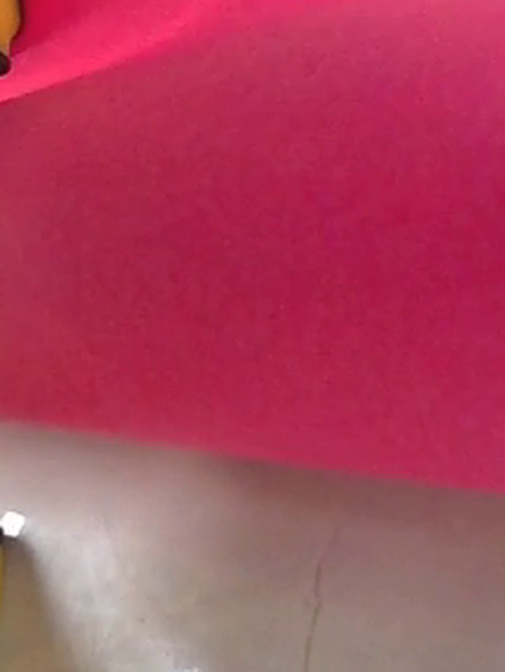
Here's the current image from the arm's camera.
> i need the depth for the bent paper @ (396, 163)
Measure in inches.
Approx. 2.8 in.
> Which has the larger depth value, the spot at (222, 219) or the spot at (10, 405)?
The spot at (10, 405).
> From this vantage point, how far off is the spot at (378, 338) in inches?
Approx. 2.9 in.
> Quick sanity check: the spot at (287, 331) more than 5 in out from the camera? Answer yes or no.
No.
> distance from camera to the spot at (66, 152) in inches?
Approx. 3.4 in.
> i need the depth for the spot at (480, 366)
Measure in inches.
Approx. 2.7 in.
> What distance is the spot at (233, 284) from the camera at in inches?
Approx. 3.1 in.
